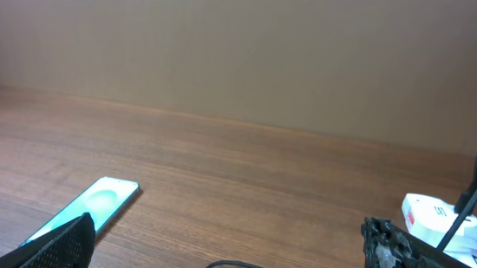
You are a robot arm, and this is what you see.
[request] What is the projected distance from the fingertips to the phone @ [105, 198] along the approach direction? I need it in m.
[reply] Approx. 0.236 m.
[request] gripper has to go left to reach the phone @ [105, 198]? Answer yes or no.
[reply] Yes.
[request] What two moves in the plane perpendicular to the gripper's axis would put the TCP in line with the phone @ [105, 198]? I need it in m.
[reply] Left: 0.173 m and down: 0.176 m.
